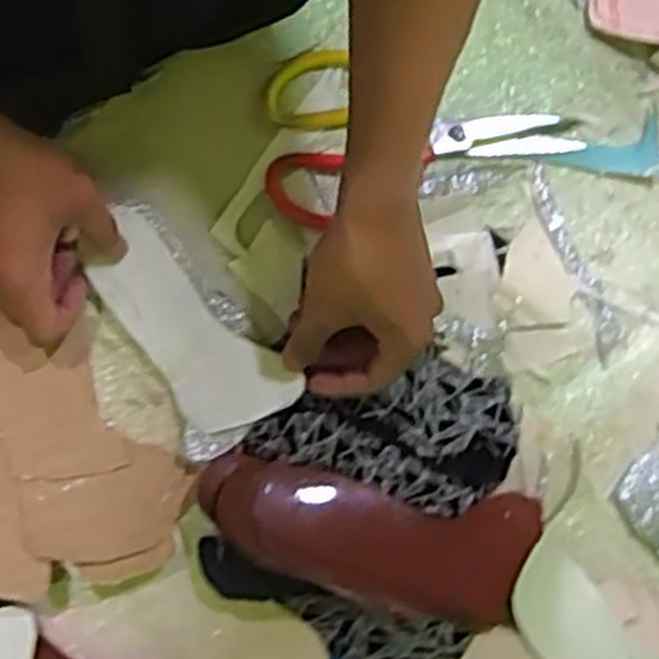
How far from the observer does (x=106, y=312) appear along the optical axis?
592 mm

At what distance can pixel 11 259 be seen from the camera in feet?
1.614

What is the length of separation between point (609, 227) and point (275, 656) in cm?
34.9

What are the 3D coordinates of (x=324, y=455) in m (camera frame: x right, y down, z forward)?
(-0.004, 0.073, 0.560)

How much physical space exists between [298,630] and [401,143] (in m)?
0.316

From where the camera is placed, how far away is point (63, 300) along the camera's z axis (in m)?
0.546

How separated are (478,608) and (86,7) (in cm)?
39.4

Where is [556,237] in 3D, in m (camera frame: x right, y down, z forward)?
(0.152, -0.063, 0.612)

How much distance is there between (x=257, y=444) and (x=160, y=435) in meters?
0.068

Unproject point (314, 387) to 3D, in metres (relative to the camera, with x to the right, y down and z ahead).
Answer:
(-0.009, 0.033, 0.565)

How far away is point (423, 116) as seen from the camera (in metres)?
0.436

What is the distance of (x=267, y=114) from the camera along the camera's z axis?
0.600 m

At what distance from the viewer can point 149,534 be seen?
22.18 inches

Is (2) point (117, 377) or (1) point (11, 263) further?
(2) point (117, 377)

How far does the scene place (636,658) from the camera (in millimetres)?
578

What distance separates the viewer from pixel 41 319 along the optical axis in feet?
1.732

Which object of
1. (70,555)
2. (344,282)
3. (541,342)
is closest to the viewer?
(344,282)

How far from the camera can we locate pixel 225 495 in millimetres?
547

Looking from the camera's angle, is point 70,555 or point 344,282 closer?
point 344,282

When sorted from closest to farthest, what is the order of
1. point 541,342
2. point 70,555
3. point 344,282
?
point 344,282
point 70,555
point 541,342

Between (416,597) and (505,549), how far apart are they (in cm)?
6.0

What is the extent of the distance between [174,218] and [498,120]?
0.229 meters

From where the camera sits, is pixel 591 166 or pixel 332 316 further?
pixel 591 166
